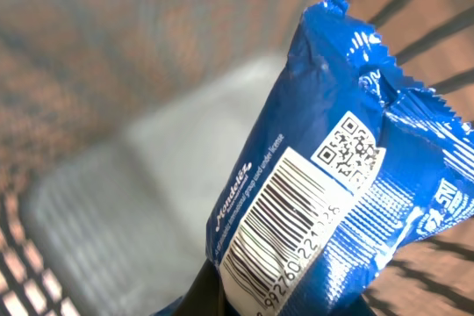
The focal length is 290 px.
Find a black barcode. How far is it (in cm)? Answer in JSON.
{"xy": [272, 250], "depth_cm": 6.3}
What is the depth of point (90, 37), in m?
0.178
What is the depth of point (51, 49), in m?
0.169
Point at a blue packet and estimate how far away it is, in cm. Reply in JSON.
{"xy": [366, 170], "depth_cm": 6.1}
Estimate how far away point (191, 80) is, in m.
0.309
